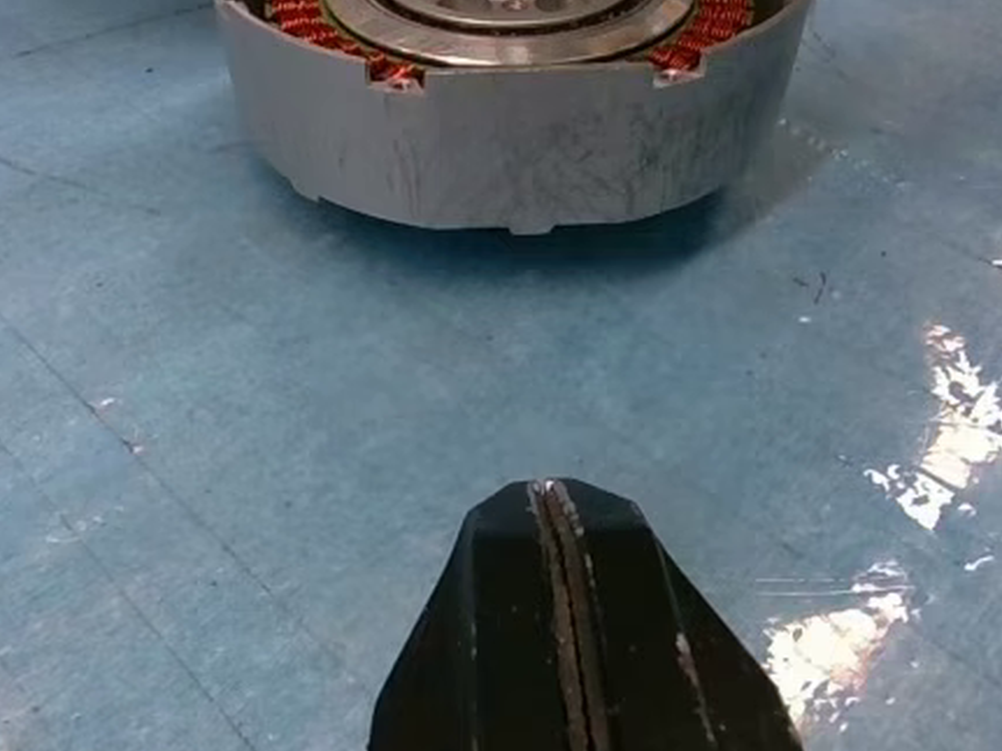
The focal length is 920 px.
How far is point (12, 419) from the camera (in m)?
0.121
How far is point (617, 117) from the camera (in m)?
0.123
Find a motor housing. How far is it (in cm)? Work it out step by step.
Pixel: (510, 43)
Edges: (224, 39), (800, 39)
Size in pixels = 800 - 224 = 576 px
Physical size ≈ 8.5 cm
Distance from the camera = focal length × physical size / size in pixels = 920 × 8.5 / 576 = 13.6 cm
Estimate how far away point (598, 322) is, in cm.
13.5
